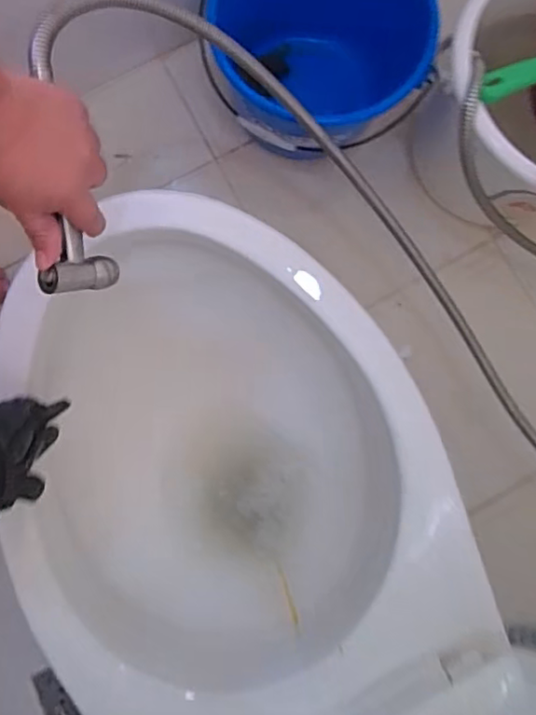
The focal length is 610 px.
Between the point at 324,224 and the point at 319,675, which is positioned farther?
the point at 324,224

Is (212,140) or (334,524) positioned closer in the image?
(334,524)

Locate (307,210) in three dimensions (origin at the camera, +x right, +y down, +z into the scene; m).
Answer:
(0.058, -0.223, 0.891)

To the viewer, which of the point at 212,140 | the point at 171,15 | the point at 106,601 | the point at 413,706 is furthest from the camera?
the point at 212,140

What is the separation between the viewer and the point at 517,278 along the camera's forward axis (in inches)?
35.73

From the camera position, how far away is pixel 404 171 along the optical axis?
0.914 meters

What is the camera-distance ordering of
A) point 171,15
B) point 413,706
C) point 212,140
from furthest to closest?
point 212,140, point 413,706, point 171,15

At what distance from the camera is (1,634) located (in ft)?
2.877

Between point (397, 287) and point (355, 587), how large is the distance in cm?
41.1

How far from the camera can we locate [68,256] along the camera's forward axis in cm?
39.2

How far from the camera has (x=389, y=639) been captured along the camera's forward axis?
20.70 inches

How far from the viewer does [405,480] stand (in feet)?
1.774

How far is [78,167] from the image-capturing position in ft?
1.108

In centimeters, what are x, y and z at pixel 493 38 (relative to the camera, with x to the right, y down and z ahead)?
(28.9, -40.7, 73.0)

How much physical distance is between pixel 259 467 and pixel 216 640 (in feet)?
0.510

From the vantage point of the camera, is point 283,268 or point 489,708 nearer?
point 489,708

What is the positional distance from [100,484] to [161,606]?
12.9 centimetres

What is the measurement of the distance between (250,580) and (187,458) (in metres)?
0.130

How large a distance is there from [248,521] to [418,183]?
0.549 meters

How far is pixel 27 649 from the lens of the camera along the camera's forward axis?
2.905ft

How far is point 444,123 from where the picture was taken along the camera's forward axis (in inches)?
33.71

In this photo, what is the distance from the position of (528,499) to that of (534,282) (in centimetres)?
29.5

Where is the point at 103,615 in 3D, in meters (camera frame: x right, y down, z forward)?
(-0.149, 0.218, 0.612)
